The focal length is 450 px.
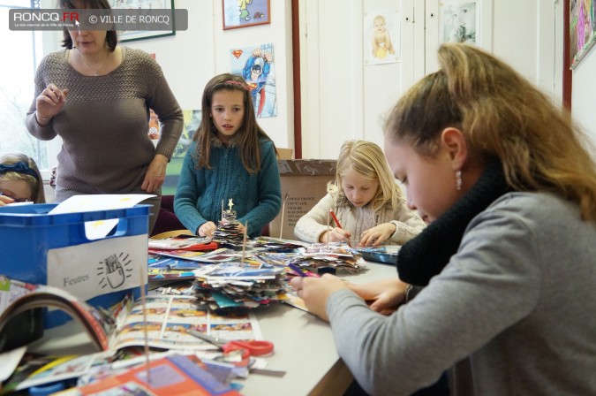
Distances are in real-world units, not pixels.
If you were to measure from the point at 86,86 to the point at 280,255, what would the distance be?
941mm

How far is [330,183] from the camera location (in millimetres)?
2127

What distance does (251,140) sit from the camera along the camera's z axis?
1814 millimetres

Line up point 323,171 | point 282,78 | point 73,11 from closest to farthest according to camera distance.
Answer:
1. point 73,11
2. point 323,171
3. point 282,78

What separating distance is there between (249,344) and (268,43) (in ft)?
9.33

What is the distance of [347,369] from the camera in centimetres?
62

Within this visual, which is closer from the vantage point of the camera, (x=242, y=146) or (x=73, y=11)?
(x=73, y=11)

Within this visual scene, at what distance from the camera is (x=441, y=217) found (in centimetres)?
64

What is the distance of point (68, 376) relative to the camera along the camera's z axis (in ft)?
1.63

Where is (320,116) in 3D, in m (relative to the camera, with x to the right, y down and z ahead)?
(0.16, -0.58, 3.18)

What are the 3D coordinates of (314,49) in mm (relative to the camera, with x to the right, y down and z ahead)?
(117, -1036, 3139)

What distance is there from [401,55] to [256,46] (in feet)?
3.33

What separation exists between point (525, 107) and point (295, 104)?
105 inches

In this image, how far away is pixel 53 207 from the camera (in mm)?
935

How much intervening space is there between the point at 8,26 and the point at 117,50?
2.41m

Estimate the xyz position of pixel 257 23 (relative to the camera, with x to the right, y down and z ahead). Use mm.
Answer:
(-286, -1230, 3160)

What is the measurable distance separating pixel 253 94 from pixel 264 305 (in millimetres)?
2602

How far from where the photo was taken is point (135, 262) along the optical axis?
2.70 ft

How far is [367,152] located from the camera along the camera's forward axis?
1739 millimetres

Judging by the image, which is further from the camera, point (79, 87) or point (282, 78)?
point (282, 78)

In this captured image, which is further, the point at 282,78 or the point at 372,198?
the point at 282,78

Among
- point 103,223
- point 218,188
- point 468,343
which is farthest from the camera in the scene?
point 218,188

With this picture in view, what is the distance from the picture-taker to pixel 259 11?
3.15 metres
